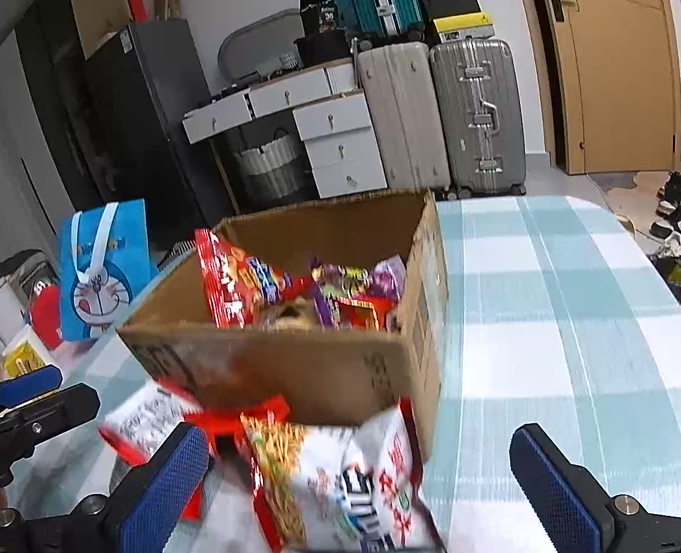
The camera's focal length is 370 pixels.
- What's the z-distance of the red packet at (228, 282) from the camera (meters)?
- 0.27m
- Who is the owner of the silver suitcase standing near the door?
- The photo does not show who owns the suitcase, so this cannot be determined.
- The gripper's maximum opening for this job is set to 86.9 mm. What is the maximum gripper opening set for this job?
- 86.9 mm
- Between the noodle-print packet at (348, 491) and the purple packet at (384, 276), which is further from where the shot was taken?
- the purple packet
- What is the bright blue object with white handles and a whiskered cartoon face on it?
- A gift or carrier bag
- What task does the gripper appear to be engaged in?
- Handling packaged snacks around a cardboard box
